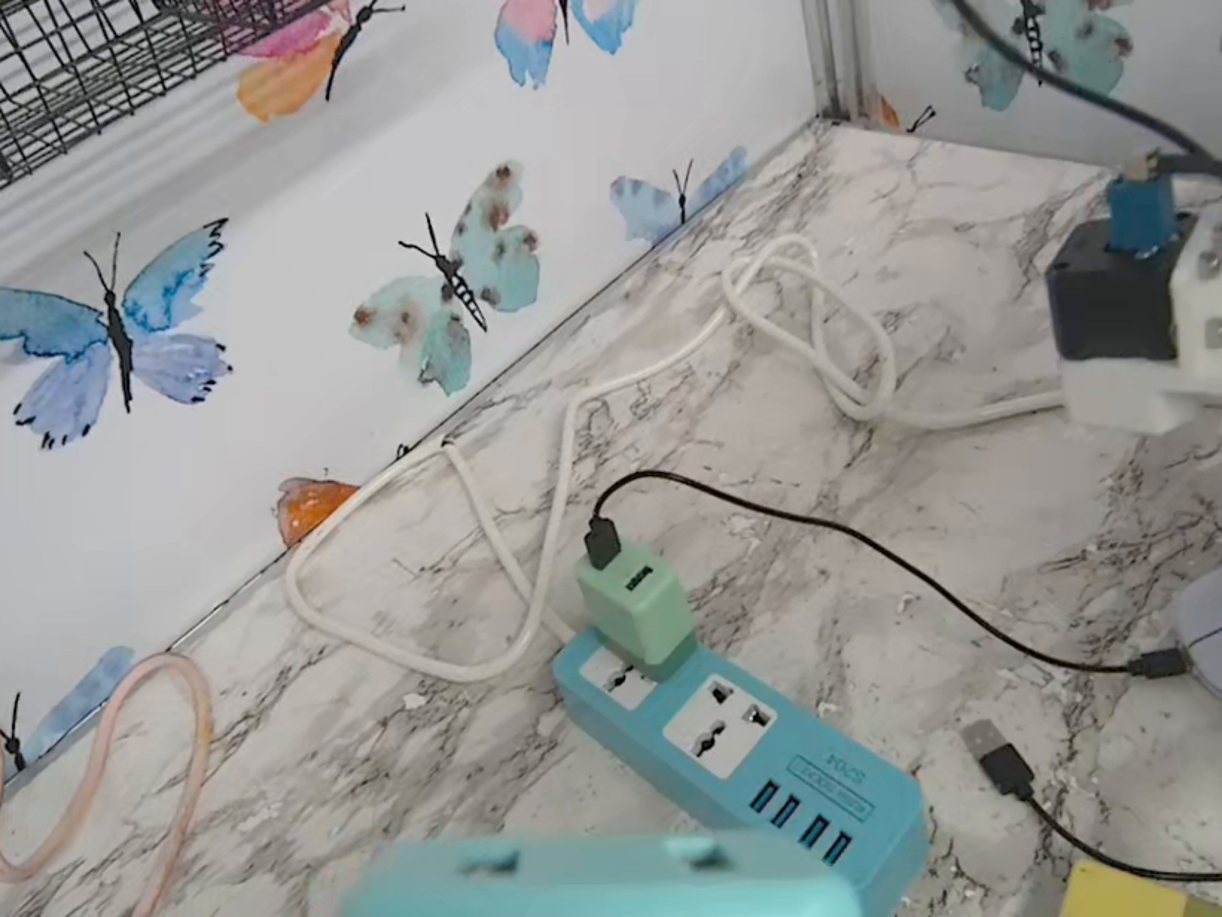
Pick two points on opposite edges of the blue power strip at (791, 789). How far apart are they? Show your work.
Actual size ≈ 15.8 cm
Edge pixels: (569, 645), (917, 871)
Size in the image = √((917 − 569)² + (871 − 645)²) = 415 px
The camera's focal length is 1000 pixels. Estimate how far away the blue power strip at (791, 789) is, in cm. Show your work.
Distance from the camera = focal length × actual size ÷ size in the image = 1000 × 15.8 ÷ 415 = 38.1 cm
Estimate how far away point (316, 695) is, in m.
0.50
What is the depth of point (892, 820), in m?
0.34
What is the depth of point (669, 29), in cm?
69.8
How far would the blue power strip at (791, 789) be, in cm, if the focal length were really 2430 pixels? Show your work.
Distance from the camera = focal length × actual size ÷ size in the image = 2430 × 15.8 ÷ 415 = 92.5 cm
